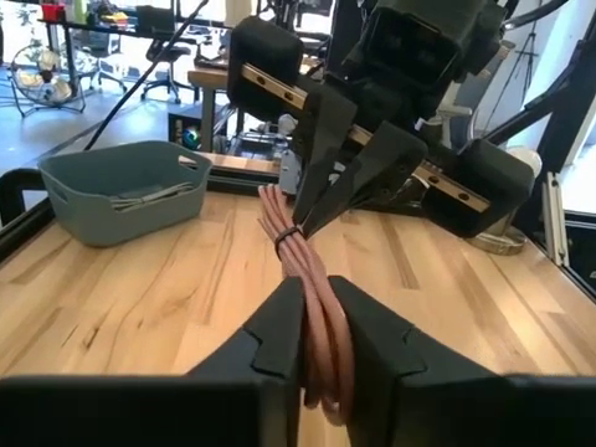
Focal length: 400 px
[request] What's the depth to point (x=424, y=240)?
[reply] Approximately 63.4 cm.
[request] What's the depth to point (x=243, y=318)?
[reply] Approximately 41.7 cm.
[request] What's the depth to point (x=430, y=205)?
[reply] Approximately 26.0 cm.
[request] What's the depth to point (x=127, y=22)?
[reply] Approximately 339.9 cm.
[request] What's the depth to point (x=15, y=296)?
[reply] Approximately 39.4 cm.
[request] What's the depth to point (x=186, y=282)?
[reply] Approximately 45.6 cm.
